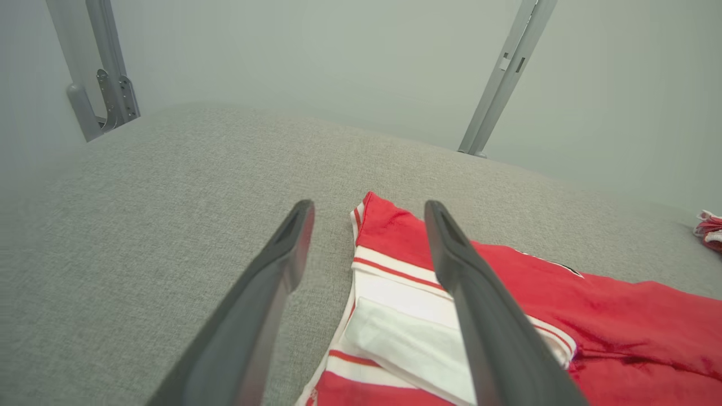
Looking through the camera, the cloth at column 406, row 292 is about 19.8 cm away.
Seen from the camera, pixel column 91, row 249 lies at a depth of 19.3 cm.
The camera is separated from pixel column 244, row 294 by 6.6 cm.
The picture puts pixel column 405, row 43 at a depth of 64.3 cm.
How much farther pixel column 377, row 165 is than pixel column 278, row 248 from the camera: 27.0 cm.
